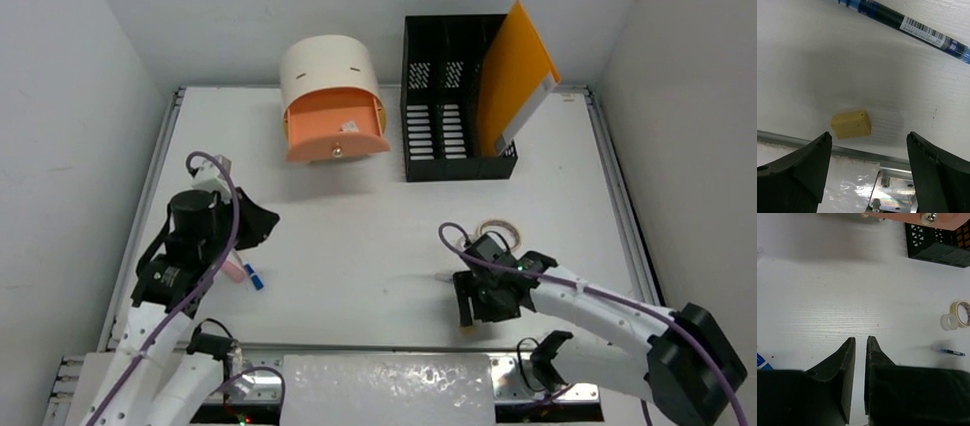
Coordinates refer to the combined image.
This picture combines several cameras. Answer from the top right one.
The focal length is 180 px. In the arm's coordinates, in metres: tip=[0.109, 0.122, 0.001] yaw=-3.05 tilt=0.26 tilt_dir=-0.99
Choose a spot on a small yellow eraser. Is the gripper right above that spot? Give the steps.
Small yellow eraser: pixel (851, 124)
Going straight down, the gripper lands at: (870, 125)
Offset right in the picture ≈ -0.017 m
Offset up in the picture ≈ 0.003 m
Picture right, in the arm's axes = (cos(yaw), sin(yaw)) = (cos(-3.05), sin(-3.05)) = (-0.996, -0.091)
Picture up, in the arm's axes = (-sin(yaw), cos(yaw)) = (0.091, -0.996)
Move = offset right · picture right + offset up · picture up = -0.017 · (-0.996, -0.091) + 0.003 · (0.091, -0.996) = (0.017, -0.001) m
Target = tip + move = (0.109, 0.122) + (0.017, -0.001) = (0.126, 0.121) m
Distance to move = √(0.017² + (-0.001)²) = 0.017 m
Lined up (within 0.02 m)? 0.017 < 0.02, so yes
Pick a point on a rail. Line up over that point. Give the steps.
Rail: pixel (859, 153)
Going straight down, the gripper lands at: (870, 125)
Offset right in the picture ≈ -0.014 m
Offset up in the picture ≈ -0.050 m
Picture right, in the arm's axes = (cos(yaw), sin(yaw)) = (cos(-3.05), sin(-3.05)) = (-0.996, -0.091)
Picture up, in the arm's axes = (-sin(yaw), cos(yaw)) = (0.091, -0.996)
Move = offset right · picture right + offset up · picture up = -0.014 · (-0.996, -0.091) + (-0.050) · (0.091, -0.996) = (0.009, 0.051) m
Target = tip + move = (0.109, 0.122) + (0.009, 0.051) = (0.118, 0.173) m
Distance to move = √(0.009² + 0.051²) = 0.052 m
Lined up to begin with (within 0.02 m)? 0.052 ≥ 0.02, so no
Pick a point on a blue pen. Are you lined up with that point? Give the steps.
Blue pen: pixel (913, 26)
Going straight down, the gripper lands at: (870, 125)
Offset right in the picture ≈ 0.028 m
Offset up in the picture ≈ 0.084 m
Picture right, in the arm's axes = (cos(yaw), sin(yaw)) = (cos(-3.05), sin(-3.05)) = (-0.996, -0.091)
Picture up, in the arm's axes = (-sin(yaw), cos(yaw)) = (0.091, -0.996)
Move = offset right · picture right + offset up · picture up = 0.028 · (-0.996, -0.091) + 0.084 · (0.091, -0.996) = (-0.020, -0.086) m
Target = tip + move = (0.109, 0.122) + (-0.020, -0.086) = (0.089, 0.036) m
Distance to move = √((-0.020)² + (-0.086)²) = 0.088 m
Lined up (within 0.02 m)? 0.088 ≥ 0.02, so no
